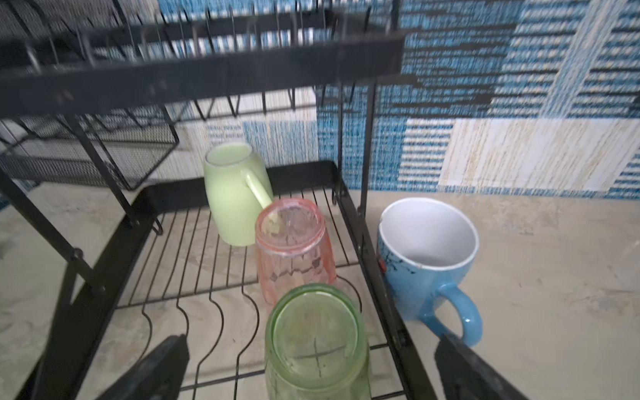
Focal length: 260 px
I need the actual distance from the point at (272,154) to the point at (392,273), not the on-screen one. Measure in m. Round it. Number only. 0.31
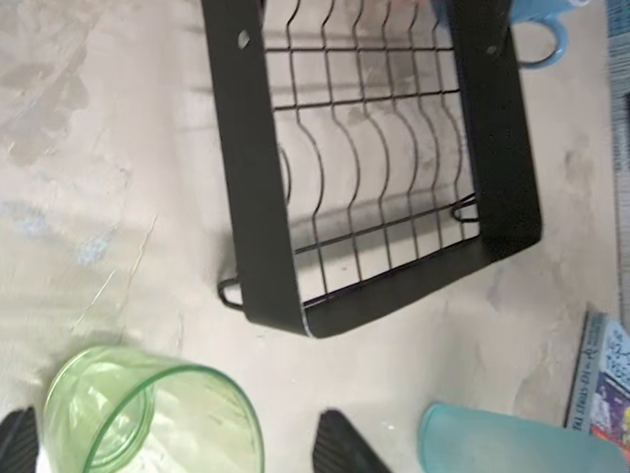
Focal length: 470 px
I need the actual distance from the point at (163,88) to the point at (140,107), not the on-screen one. Measure in m. Round it. Number only. 0.02
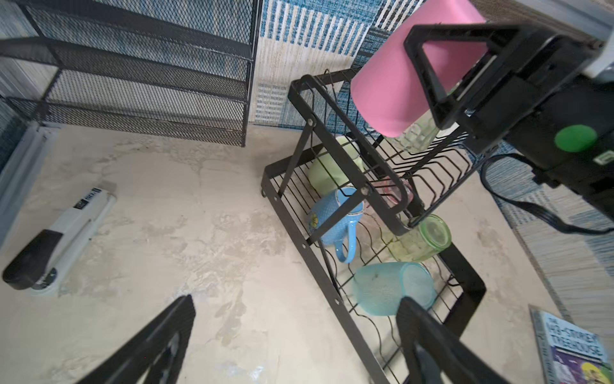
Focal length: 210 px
I need the actual distance from the point at (365,285) to the point at (497,300), not the on-screen one. Measure in m. Round it. Number only. 0.38
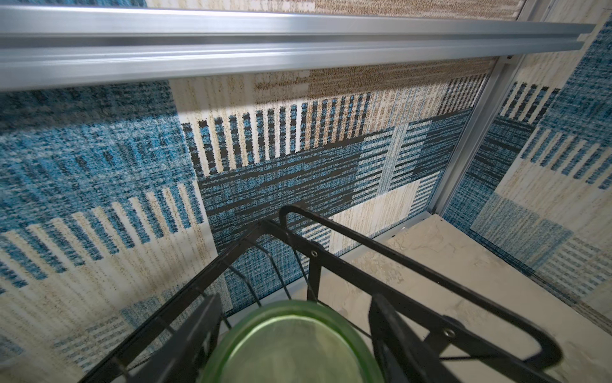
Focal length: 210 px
I need the actual distance from the point at (327,94) to the point at (474,208), not the on-screen one. Measure in m. Round it. Number only. 0.50
